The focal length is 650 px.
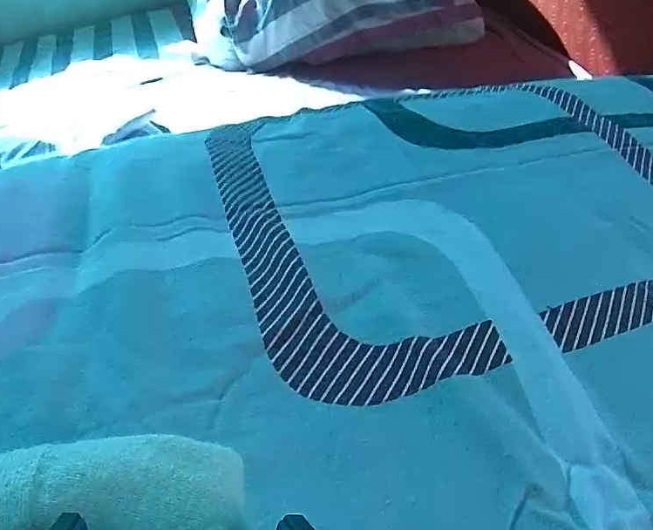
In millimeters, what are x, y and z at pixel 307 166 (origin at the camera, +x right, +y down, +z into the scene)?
(-9, -53, 350)

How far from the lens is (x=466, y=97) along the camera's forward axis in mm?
418

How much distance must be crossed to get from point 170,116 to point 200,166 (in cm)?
73.7

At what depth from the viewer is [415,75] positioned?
1.148 m

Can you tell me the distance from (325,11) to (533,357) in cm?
104.2

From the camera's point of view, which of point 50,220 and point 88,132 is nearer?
point 50,220

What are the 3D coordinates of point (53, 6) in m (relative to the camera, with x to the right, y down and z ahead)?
(-0.723, -0.763, 1.632)

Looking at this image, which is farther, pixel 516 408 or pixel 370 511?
pixel 516 408

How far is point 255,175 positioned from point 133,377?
0.493 ft

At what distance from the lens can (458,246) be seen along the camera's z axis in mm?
288

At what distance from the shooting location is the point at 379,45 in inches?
47.18

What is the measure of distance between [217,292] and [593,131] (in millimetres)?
260

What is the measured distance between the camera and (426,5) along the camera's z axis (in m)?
1.164

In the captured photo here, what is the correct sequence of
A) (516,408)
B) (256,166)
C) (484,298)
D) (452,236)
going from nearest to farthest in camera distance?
(516,408) → (484,298) → (452,236) → (256,166)

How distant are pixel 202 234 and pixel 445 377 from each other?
0.445 ft

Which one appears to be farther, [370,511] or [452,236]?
[452,236]

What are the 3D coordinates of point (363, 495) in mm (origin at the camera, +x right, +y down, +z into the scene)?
(13, 70, 191)

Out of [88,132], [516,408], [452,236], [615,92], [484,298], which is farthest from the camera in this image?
[88,132]

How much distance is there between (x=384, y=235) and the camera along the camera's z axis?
11.68 inches

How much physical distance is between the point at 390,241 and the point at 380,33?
98.9 centimetres

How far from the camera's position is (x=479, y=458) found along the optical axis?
0.656 ft

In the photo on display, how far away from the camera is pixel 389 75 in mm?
1148

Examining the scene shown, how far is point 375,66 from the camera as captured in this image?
1186 millimetres
